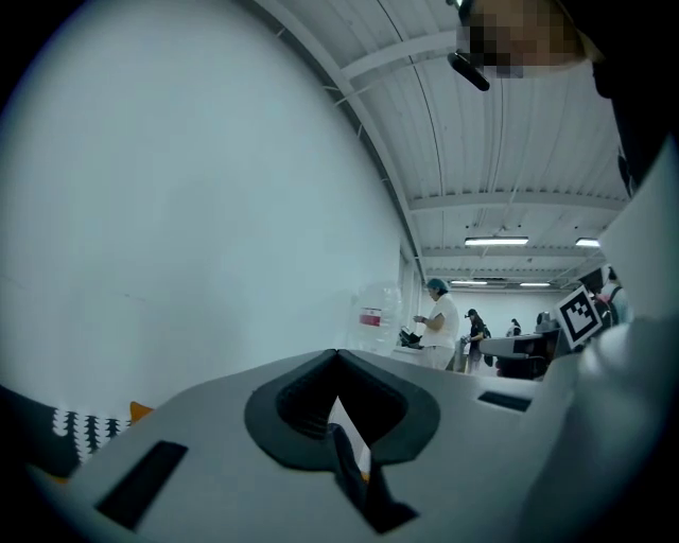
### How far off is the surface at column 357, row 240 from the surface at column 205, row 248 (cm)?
99.3 cm

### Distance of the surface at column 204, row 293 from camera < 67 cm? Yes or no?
yes

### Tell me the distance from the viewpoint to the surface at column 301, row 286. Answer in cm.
75.1 cm

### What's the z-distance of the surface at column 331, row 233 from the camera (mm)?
947 mm

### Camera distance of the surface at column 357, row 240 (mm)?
1209 mm

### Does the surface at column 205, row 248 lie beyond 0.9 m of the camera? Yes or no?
no

